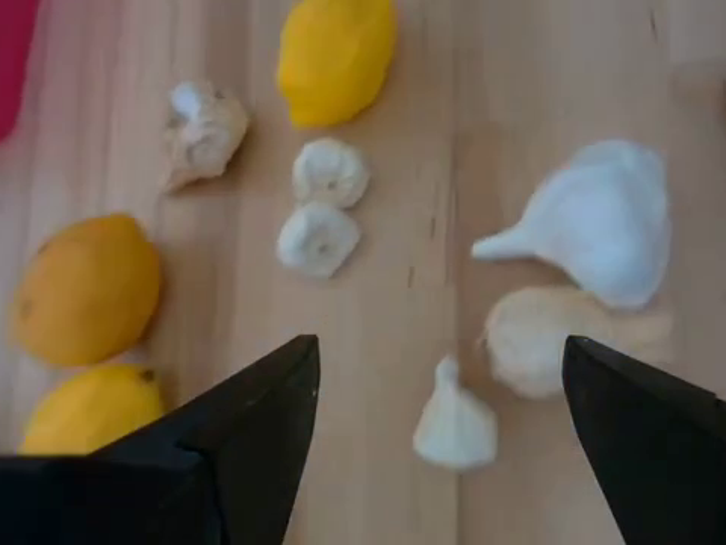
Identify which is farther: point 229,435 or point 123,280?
point 123,280

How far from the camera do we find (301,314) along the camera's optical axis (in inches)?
9.47

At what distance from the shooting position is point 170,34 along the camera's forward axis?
29.3 centimetres

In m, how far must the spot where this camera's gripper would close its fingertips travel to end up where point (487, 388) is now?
0.11

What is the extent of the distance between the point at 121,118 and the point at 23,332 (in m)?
0.13

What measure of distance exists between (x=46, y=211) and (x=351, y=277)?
0.20 m

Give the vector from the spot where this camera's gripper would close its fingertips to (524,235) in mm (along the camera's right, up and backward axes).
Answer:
(42, 34, -73)

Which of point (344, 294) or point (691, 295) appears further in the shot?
point (344, 294)

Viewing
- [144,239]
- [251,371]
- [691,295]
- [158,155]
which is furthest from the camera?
[158,155]

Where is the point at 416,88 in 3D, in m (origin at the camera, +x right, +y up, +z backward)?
(0.026, 0.088, -0.235)

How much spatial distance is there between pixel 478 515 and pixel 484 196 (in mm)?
137

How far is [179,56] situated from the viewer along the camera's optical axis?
0.947 ft

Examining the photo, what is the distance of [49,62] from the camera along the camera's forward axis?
0.32 m

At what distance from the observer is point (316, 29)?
8.13 inches

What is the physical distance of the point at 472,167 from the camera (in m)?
0.22

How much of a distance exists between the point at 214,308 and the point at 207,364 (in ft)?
0.09

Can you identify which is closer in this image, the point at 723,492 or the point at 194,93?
the point at 723,492

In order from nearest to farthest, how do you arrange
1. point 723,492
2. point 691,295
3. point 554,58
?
point 723,492 < point 691,295 < point 554,58

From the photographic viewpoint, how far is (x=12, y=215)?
31.7 centimetres

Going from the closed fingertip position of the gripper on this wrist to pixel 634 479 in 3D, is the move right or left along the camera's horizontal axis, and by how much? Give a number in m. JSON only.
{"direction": "right", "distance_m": 0.026}

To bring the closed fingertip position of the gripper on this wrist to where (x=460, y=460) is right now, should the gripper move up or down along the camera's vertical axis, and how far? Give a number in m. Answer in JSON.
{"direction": "down", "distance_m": 0.053}

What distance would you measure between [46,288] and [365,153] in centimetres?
15.5

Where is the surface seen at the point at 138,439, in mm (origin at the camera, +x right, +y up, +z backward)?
(-28, -21, -64)

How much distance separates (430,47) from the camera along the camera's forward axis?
235mm

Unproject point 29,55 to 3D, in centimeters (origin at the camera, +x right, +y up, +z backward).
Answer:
(-21.2, 13.9, -33.0)

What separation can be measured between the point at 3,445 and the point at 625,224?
1.124 feet

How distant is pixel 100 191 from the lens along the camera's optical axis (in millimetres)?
296
